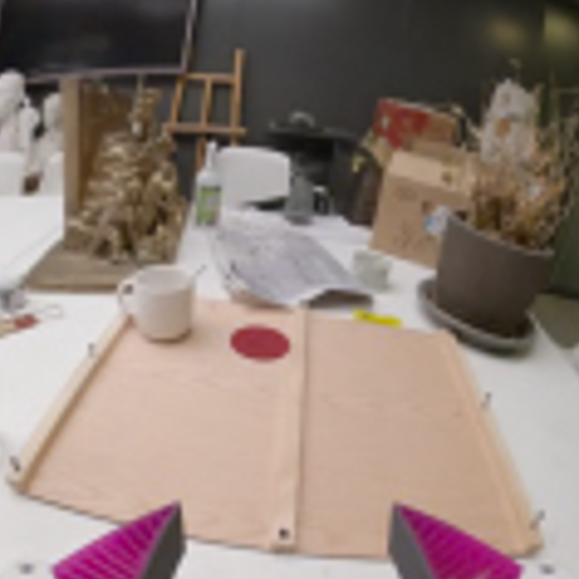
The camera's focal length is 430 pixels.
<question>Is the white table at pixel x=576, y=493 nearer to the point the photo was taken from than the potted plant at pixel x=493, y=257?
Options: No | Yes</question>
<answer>Yes</answer>
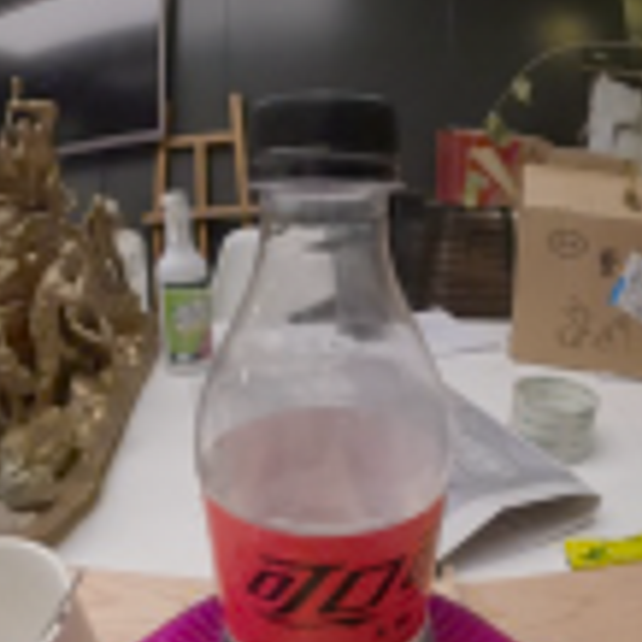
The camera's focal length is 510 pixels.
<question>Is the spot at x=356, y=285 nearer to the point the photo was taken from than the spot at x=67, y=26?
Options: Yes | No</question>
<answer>Yes</answer>
